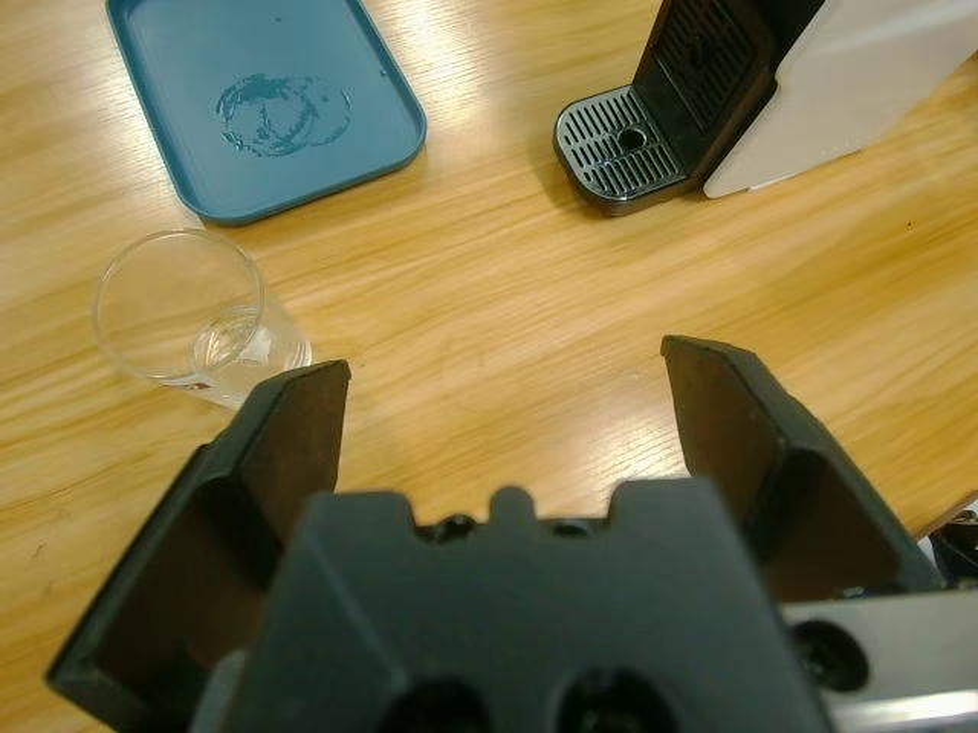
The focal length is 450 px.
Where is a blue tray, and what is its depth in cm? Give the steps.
Pixel: (259, 100)
Endpoints: (148, 122), (379, 38)
Apparent span = √((379 - 148)² + (122 - 38)²) = 246 px
Actual span ≈ 17.1 cm
Distance = focal length · actual span / apparent span = 450 · 17.1 / 246 = 31.3 cm
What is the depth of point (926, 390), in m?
0.326
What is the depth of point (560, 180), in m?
0.331
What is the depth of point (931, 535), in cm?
29.0
